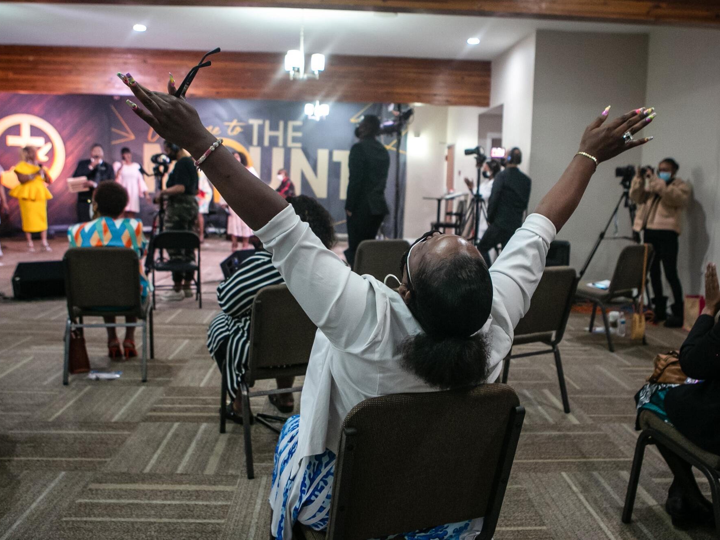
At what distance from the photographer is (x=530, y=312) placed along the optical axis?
9.91 feet

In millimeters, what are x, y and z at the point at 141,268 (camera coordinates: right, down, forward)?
(-1324, -7, 3767)

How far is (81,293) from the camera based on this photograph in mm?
3418

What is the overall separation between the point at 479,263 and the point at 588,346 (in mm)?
3786

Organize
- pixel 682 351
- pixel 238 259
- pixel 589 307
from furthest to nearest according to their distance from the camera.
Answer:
pixel 589 307
pixel 238 259
pixel 682 351

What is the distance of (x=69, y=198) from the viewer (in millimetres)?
11521

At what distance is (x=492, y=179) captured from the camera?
7.72m

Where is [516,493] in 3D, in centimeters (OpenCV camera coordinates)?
(60, 86, 235)

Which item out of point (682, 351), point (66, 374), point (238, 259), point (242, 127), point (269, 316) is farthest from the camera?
point (242, 127)

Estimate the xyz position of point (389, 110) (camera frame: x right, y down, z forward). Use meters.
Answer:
(0.53, -2.90, 11.16)

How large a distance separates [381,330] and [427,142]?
11.3m

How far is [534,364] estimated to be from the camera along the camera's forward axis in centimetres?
403

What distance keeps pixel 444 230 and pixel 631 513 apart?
748 cm

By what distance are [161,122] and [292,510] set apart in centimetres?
82

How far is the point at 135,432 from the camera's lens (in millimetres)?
2858

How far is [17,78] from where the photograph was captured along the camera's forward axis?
8.24 meters

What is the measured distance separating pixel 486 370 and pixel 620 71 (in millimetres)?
6369

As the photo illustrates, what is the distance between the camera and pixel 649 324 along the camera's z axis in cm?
532

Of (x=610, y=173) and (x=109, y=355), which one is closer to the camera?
(x=109, y=355)

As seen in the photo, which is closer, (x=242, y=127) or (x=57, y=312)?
(x=57, y=312)

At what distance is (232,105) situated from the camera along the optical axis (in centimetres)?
1145

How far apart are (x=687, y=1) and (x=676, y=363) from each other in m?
3.46

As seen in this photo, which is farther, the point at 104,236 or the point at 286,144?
the point at 286,144
